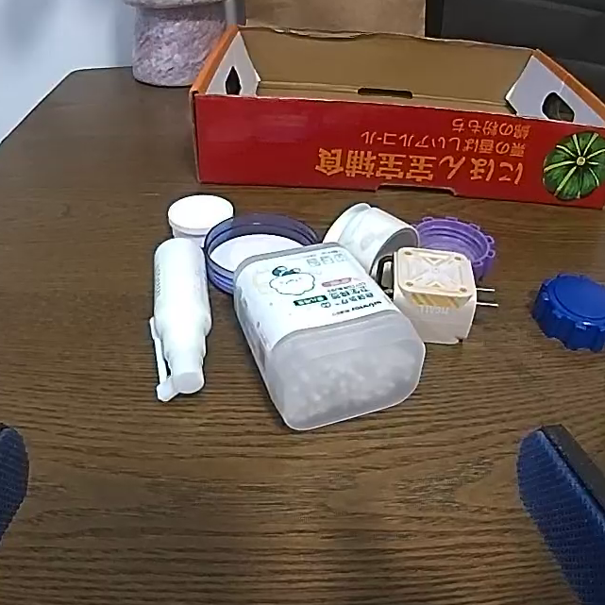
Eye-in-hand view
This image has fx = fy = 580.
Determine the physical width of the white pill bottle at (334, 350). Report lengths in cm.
6.3 centimetres
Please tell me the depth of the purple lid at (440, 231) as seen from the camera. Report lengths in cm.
34.1 centimetres
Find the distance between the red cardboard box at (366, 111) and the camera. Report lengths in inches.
14.8 inches
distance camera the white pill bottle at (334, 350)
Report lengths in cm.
22.6 centimetres
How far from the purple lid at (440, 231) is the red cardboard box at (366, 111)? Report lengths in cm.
9.7 centimetres
